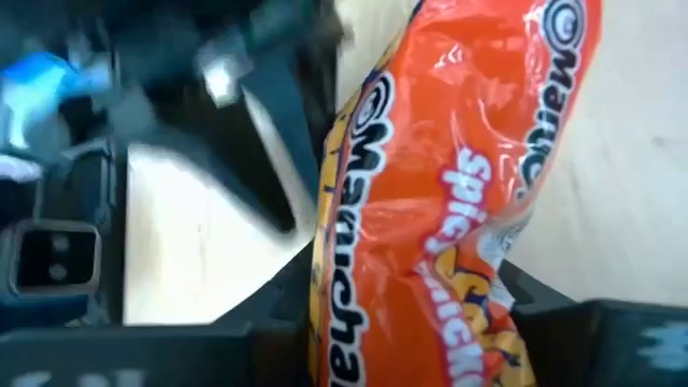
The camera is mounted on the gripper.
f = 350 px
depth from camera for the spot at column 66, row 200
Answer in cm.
approximately 23.0cm
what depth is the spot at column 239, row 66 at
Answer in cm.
approximately 10.6cm
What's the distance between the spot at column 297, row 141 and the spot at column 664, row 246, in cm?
approximately 10.8cm
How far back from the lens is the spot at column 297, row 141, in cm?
approximately 11.7cm
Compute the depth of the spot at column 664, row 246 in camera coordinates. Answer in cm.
approximately 9.1cm
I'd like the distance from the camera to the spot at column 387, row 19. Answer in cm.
approximately 15.3cm
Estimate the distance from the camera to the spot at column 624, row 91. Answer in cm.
approximately 10.2cm
